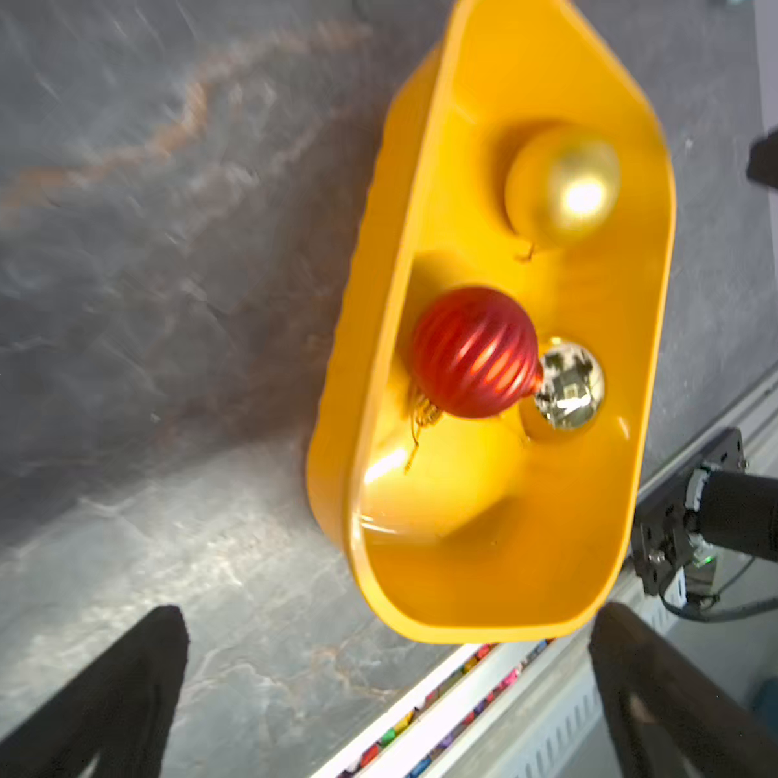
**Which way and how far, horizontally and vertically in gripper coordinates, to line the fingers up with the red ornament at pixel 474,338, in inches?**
right: 1.6 in, up: 0.8 in

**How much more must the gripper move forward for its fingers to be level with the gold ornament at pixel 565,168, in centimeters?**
approximately 16.8 cm

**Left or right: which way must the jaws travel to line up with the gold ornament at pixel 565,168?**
right

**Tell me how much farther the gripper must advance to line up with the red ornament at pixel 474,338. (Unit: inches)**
approximately 4.3 in

